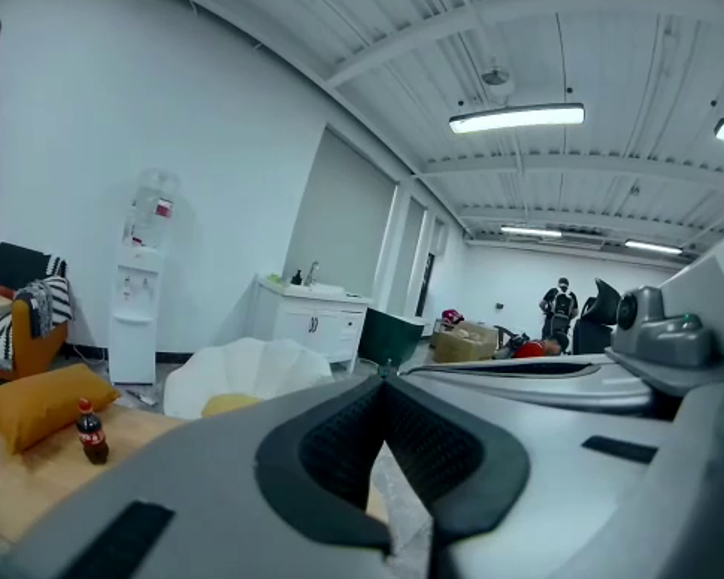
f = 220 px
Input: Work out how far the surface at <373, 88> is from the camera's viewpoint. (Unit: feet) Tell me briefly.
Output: It's 5.7 feet away.
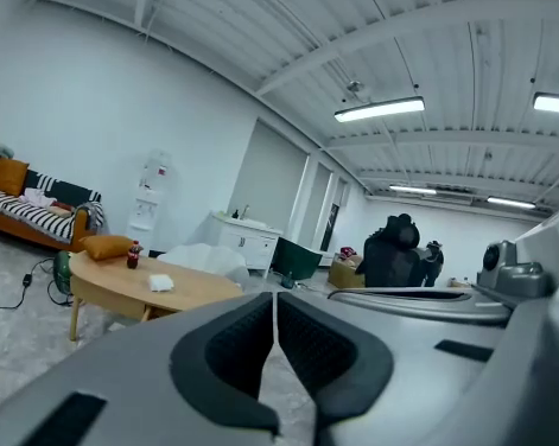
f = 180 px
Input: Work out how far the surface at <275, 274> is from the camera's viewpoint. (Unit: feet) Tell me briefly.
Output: It's 9.9 feet away.
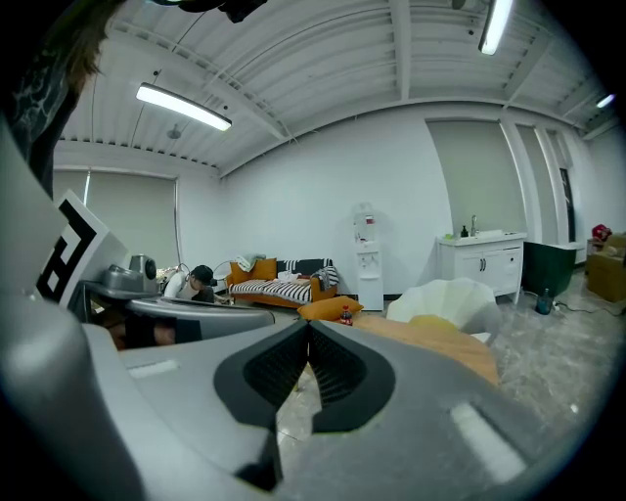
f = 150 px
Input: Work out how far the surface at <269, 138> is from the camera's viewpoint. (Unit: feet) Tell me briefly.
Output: It's 7.1 feet away.
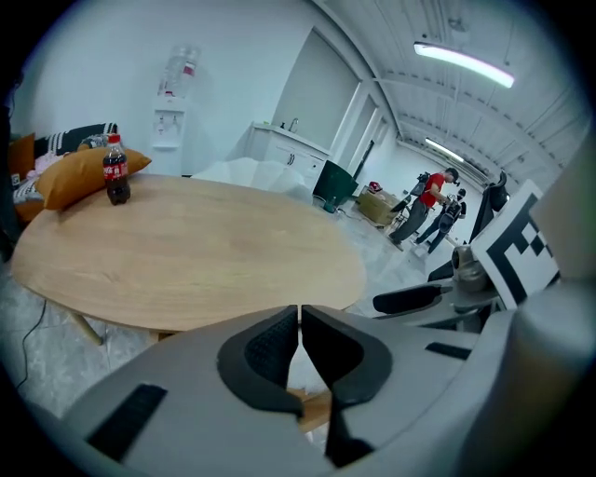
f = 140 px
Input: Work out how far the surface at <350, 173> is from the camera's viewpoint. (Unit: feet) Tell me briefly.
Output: It's 10.9 feet away.
